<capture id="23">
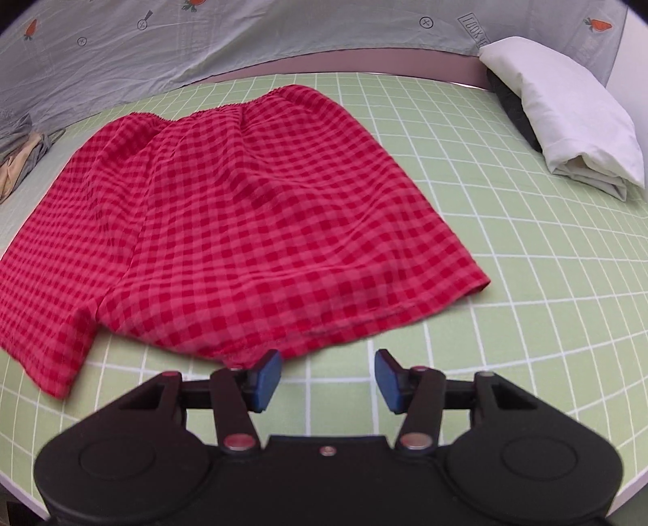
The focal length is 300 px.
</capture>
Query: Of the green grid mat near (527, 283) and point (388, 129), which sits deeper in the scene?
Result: That's point (388, 129).
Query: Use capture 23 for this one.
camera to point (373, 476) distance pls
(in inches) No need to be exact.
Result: About 2 inches from the camera.
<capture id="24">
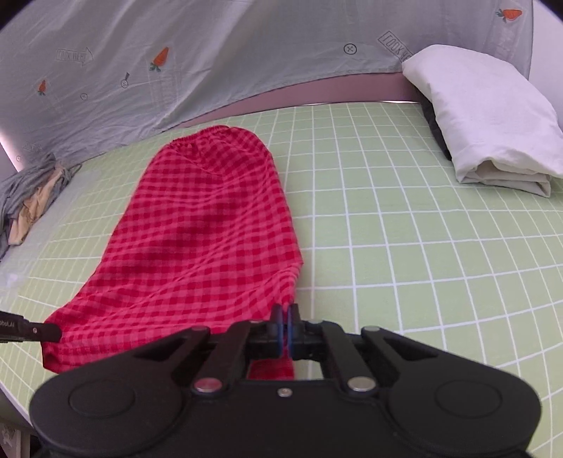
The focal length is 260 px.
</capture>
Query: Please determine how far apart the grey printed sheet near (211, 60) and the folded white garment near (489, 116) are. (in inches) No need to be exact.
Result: Close to 22 inches.
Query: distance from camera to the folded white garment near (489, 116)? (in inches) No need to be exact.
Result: It's roughly 10 inches from the lens.
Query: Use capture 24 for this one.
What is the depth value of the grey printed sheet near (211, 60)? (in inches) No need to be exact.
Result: I'd say 18 inches.
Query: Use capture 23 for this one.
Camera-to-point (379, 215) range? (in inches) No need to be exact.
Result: Maybe 9 inches.
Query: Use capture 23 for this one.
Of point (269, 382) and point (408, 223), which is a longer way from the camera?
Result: Point (408, 223) is more distant.
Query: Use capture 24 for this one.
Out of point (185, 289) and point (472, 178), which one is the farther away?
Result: Point (472, 178) is the farther one.
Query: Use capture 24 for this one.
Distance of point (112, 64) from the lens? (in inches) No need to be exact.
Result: Estimated at 17 inches.
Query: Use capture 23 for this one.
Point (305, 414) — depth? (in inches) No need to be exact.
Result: Somewhere near 6 inches.
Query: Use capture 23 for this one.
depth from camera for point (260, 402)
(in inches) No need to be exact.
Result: Estimated at 4 inches.
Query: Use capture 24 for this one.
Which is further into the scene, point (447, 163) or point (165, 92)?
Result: Point (165, 92) is the more distant one.
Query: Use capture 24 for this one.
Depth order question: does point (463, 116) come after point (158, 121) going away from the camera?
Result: no
